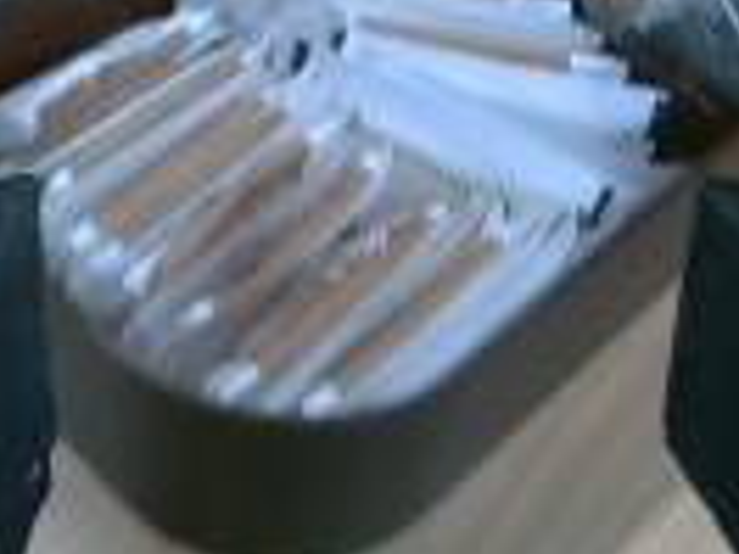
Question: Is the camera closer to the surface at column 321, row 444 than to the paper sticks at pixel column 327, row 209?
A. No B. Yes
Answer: B

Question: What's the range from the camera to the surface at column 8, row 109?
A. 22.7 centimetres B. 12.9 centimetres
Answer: A

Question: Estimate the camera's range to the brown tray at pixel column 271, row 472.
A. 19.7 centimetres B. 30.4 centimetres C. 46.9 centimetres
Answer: A

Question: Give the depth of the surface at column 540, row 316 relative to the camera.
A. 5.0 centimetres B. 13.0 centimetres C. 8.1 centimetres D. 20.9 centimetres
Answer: D

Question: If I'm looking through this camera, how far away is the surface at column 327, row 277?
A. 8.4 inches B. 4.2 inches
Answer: A

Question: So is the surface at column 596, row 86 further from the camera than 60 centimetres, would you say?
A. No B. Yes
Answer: A

